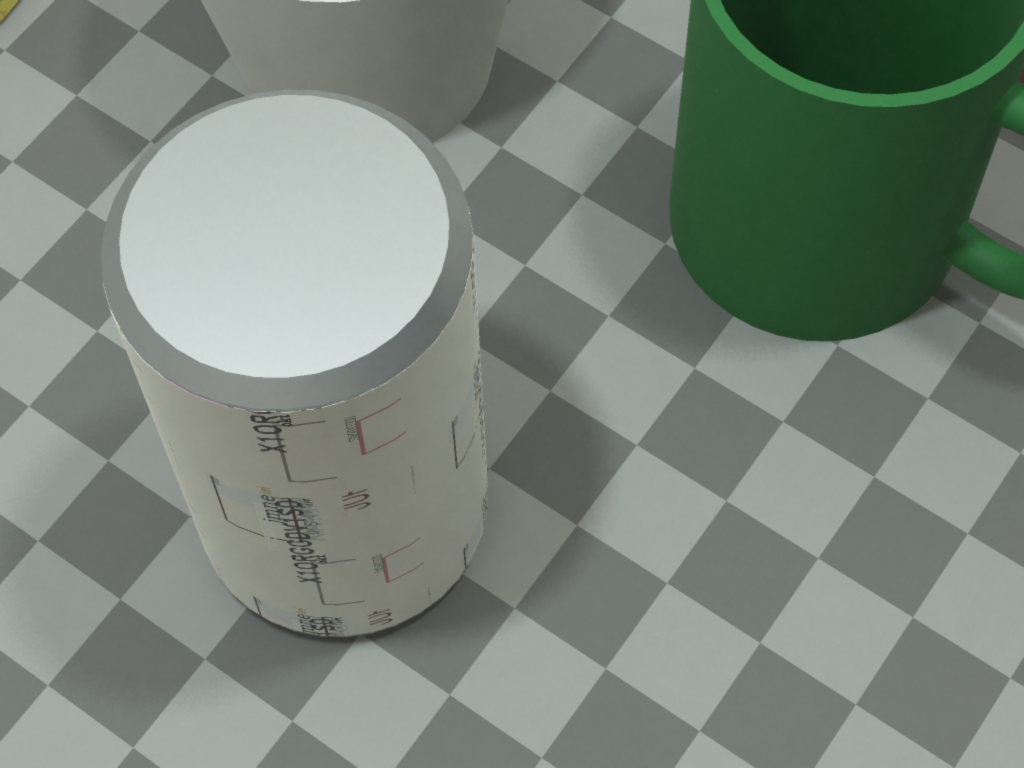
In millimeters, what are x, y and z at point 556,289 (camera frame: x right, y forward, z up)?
(11, 487, 23)

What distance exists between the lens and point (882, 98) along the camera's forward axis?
39.4 centimetres

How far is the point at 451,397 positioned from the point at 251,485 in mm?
41

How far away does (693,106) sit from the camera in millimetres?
437

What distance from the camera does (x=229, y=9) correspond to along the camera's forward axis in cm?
44.6

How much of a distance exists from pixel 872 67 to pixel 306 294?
200mm

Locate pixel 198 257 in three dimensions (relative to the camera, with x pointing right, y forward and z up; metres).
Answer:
(-0.055, 0.351, 0.022)

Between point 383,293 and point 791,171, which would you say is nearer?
point 383,293

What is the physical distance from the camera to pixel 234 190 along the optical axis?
14.04 inches

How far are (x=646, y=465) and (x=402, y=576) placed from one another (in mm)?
73

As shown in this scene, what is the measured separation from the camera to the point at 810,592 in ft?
1.479

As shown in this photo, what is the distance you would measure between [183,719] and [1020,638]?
18.6cm

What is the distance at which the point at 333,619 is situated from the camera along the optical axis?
1.421ft

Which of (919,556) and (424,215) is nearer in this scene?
(424,215)

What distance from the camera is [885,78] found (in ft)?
1.615

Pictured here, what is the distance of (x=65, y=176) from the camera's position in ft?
1.652

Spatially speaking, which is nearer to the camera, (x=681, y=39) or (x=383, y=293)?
(x=383, y=293)
